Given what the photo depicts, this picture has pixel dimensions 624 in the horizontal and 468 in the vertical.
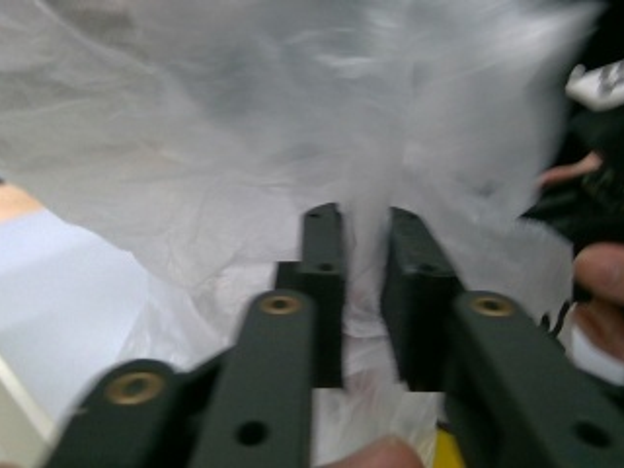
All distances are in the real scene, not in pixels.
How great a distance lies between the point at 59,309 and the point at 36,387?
6.2 cm

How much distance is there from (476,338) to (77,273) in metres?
0.324

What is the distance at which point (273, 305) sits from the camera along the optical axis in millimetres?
75

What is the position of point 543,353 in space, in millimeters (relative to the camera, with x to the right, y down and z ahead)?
(34, 17, 61)

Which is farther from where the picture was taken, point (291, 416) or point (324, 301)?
point (324, 301)

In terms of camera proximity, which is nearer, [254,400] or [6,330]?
[254,400]

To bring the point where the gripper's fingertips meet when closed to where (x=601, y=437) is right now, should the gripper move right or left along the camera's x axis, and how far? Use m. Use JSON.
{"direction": "right", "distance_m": 0.022}

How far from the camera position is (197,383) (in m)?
0.065

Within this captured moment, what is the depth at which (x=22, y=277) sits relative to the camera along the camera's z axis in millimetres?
306

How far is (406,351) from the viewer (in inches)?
3.26

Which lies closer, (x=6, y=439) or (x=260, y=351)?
(x=260, y=351)

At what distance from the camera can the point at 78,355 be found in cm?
25.9

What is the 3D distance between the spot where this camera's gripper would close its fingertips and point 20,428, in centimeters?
14.3

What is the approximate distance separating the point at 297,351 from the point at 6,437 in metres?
0.199

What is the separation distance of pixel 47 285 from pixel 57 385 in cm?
9.1

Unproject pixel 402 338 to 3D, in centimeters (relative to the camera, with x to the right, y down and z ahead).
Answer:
(1.8, 2.1, 8.3)

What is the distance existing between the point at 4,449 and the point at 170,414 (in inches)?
8.33

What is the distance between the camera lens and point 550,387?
5.4cm

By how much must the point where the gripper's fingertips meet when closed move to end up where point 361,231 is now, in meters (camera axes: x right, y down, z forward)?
(0.003, -0.008, 0.002)

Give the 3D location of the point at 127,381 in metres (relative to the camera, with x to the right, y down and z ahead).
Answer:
(-0.026, 0.021, 0.060)

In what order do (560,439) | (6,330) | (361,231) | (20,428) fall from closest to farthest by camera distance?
(560,439)
(361,231)
(20,428)
(6,330)

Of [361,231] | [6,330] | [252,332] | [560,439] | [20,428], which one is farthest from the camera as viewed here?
[6,330]

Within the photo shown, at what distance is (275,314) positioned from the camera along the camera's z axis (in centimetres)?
7.1

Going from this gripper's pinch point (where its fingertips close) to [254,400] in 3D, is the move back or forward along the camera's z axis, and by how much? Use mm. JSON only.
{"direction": "back", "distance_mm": 60}

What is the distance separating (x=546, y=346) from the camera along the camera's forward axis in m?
0.063

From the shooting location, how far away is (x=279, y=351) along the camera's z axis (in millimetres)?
62

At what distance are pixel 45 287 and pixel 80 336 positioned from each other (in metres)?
0.058
